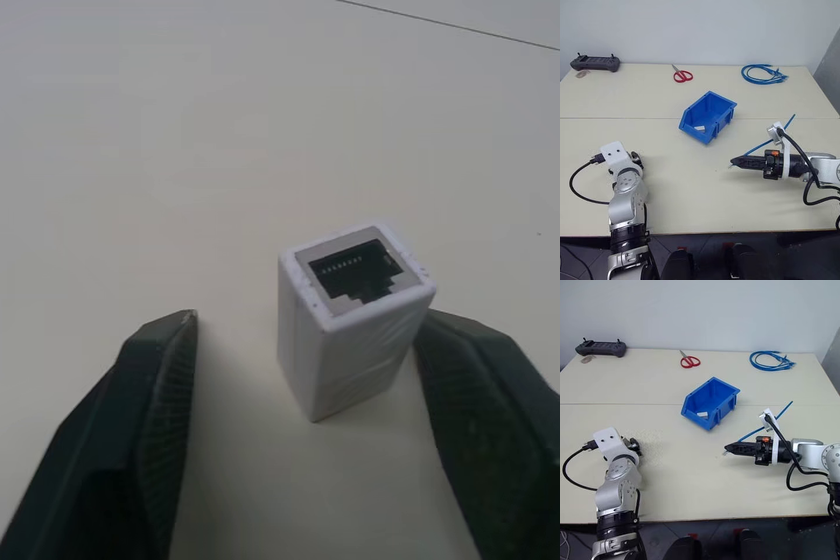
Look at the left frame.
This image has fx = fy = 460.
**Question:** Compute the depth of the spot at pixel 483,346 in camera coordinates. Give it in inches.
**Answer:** around 3.0 in

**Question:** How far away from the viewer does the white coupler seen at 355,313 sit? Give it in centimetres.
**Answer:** around 7.3 cm

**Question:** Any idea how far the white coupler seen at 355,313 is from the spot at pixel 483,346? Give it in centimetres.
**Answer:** around 2.3 cm

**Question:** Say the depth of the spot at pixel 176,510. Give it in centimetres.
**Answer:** around 7.7 cm

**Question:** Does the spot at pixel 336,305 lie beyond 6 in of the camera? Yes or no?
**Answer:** no

